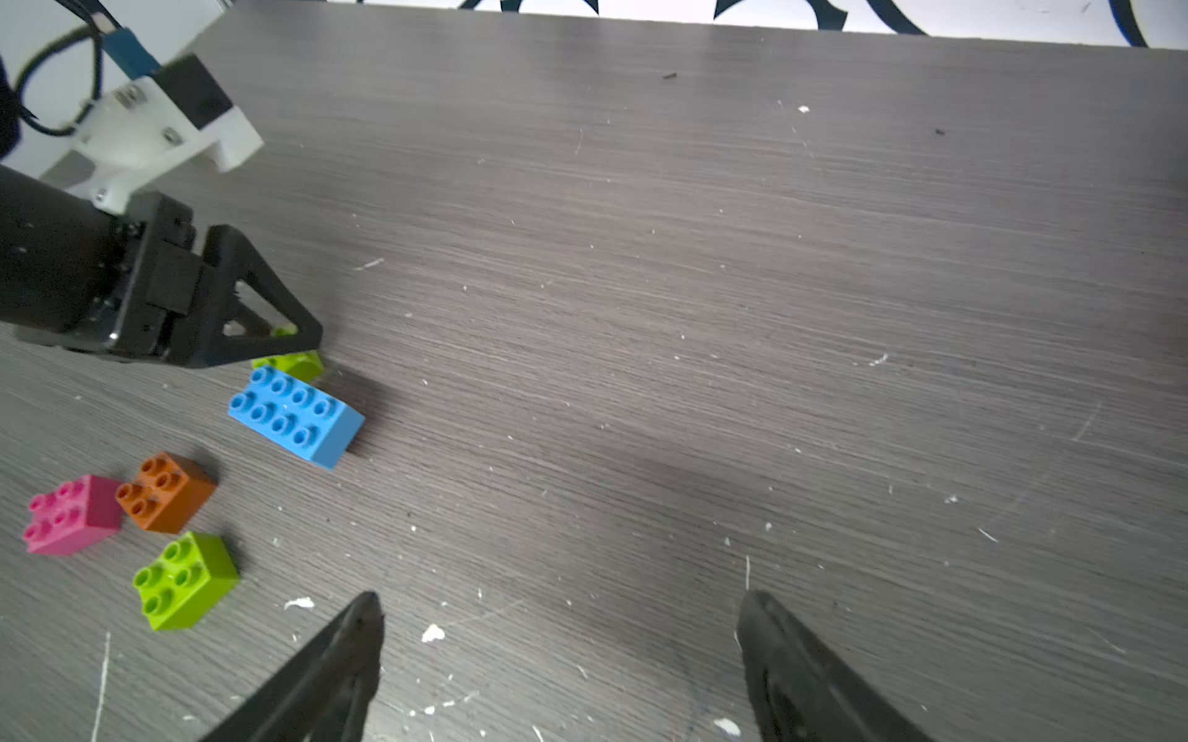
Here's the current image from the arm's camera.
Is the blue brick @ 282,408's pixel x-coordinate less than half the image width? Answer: yes
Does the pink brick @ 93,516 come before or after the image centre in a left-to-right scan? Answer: before
